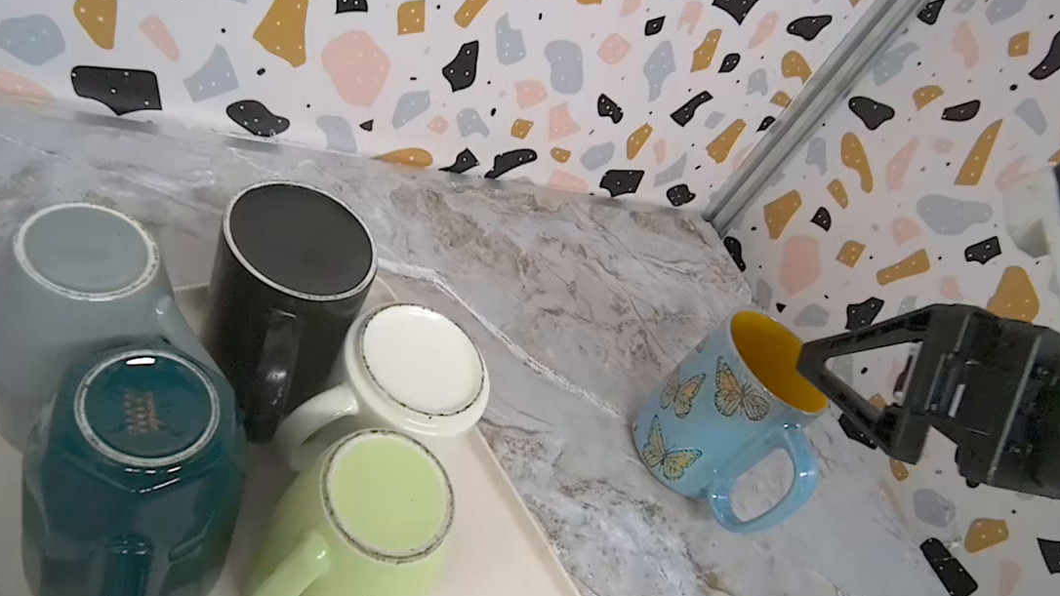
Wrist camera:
Q: If the butterfly mug near (737, 404) were spun around to face directly toward the light green mug near (346, 562), which side of the picture would it be facing, left or right?
A: Left.
Q: If this photo were mirrored left to right, would the black mug near (295, 258) end up on the right half?
A: Yes.
Q: Seen from the camera, is the motion right or left when the hand shifts sideways from where the dark teal mug near (139, 444) is to where the butterfly mug near (737, 404) is?
A: Right.
Q: If the butterfly mug near (737, 404) and the light green mug near (346, 562) were towed in a line straight toward the camera, would the butterfly mug near (737, 404) be in front?
A: No.
Q: Which side of the dark teal mug near (139, 444) would you tap to send it away from the middle of the picture, right or left?
A: Right.
